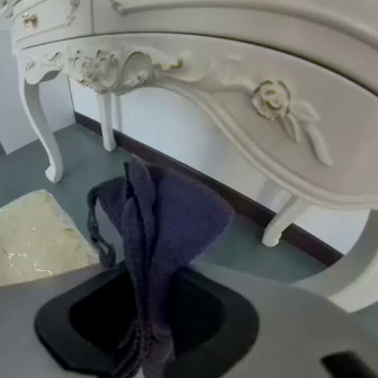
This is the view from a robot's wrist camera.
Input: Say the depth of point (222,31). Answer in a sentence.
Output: Point (222,31) lies at roughly 10.1cm from the camera.
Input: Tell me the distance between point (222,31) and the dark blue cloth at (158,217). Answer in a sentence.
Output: From point (222,31) to the dark blue cloth at (158,217) it is 14.5cm.
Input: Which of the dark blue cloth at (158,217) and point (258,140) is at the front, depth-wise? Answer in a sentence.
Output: In the comparison between the dark blue cloth at (158,217) and point (258,140), the closer to the camera is the dark blue cloth at (158,217).
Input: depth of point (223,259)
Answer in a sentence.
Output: From the viewpoint of this photo, point (223,259) is 64.9cm away.
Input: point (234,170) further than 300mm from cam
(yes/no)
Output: yes
